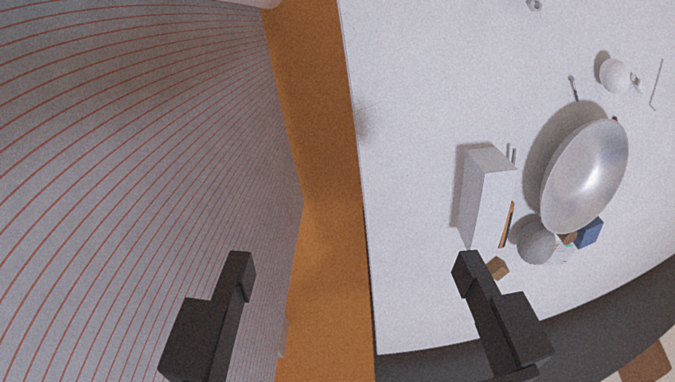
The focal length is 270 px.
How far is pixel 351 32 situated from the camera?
0.630ft

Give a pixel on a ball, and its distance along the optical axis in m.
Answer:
(536, 243), 0.265 m

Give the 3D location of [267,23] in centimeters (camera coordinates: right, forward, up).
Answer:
(-21.4, 70.4, 51.5)

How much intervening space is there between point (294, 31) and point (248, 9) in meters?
0.173

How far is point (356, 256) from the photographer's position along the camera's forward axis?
1.258 m

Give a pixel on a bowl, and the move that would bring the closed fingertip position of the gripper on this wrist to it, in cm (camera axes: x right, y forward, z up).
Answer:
[583,175], offset (31.5, 11.8, 5.9)

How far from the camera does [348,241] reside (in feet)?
3.941

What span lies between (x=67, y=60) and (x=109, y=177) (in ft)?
0.405

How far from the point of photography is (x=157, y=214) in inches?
10.61

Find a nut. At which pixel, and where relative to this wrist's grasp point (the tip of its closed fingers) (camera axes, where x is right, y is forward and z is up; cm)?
(537,5), offset (17.1, 2.2, 20.7)

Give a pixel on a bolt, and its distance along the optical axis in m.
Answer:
(572, 82), 0.191 m

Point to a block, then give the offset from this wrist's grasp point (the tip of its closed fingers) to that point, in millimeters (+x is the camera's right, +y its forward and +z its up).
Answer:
[485,198], offset (125, 89, 31)

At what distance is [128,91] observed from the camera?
0.733ft

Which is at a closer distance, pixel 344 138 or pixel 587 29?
pixel 587 29

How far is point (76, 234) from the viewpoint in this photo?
0.498 feet

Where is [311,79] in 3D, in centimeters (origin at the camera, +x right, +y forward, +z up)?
(-8.2, 80.9, 35.6)

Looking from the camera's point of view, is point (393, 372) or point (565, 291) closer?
point (565, 291)

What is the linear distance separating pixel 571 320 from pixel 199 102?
101.5 cm

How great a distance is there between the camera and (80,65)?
151mm

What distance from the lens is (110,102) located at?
19.7cm

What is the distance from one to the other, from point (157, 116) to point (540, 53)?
1.412 ft

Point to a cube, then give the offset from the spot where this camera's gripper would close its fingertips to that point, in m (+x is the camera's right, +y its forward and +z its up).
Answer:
[588,233], offset (0.343, 0.127, -0.022)

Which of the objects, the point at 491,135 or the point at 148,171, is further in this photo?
the point at 148,171
